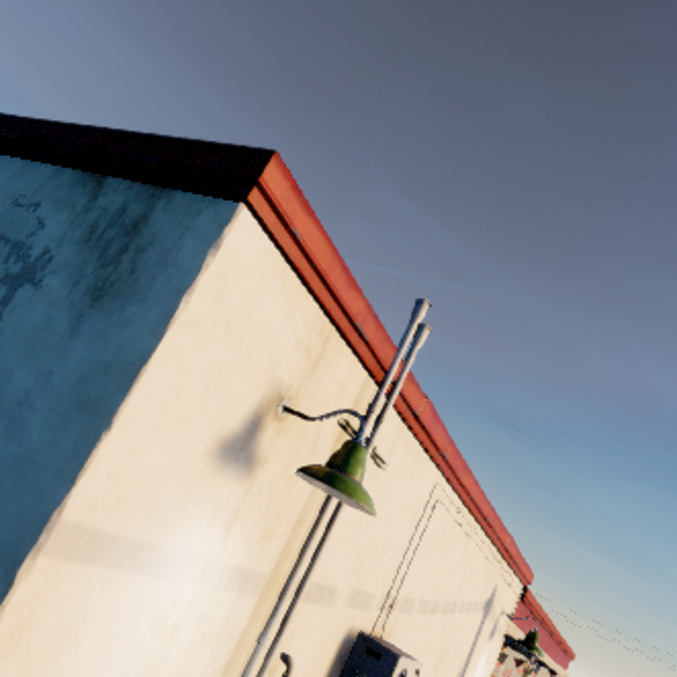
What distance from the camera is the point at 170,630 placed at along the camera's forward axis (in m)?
3.44

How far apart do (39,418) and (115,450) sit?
41 centimetres

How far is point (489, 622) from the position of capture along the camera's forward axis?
1053cm

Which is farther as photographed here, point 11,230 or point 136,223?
point 11,230

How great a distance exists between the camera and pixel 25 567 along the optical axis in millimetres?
2473

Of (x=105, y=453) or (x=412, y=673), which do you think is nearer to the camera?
(x=105, y=453)

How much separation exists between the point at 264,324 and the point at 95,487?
1.19 meters

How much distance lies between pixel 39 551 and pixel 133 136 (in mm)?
2127

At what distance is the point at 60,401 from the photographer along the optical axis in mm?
2797

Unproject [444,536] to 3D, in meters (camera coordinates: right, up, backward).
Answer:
(1.05, -2.05, -7.30)

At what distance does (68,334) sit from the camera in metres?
2.97

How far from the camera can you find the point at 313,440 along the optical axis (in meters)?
4.22

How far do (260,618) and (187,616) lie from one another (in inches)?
33.0

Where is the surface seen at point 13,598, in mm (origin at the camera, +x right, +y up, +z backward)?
(-1265, -1003, -2460)

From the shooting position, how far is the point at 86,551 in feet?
8.98

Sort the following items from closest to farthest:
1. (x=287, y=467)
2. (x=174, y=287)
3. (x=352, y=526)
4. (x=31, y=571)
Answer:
(x=31, y=571) < (x=174, y=287) < (x=287, y=467) < (x=352, y=526)

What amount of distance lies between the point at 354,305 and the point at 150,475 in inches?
64.5

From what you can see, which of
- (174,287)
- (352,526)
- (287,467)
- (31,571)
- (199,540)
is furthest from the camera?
(352,526)

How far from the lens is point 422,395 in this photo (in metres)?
5.38

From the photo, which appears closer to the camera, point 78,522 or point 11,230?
point 78,522

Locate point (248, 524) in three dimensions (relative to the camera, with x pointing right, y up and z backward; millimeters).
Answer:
(-540, -1057, -3817)

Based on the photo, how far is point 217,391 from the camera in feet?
10.5

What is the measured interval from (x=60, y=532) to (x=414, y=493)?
399cm
